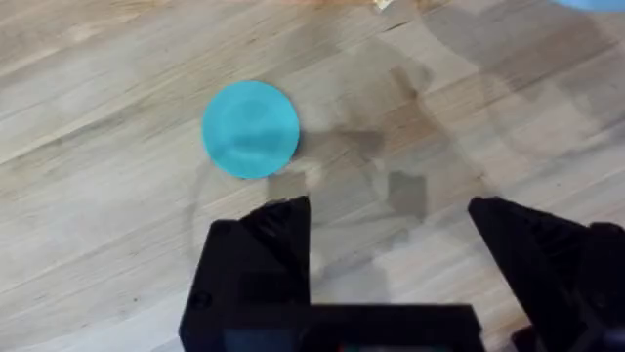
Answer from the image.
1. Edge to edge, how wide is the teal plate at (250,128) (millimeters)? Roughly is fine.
115 mm.
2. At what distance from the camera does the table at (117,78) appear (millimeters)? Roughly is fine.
421 mm.
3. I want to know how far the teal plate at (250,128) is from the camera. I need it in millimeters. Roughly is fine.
423 mm.
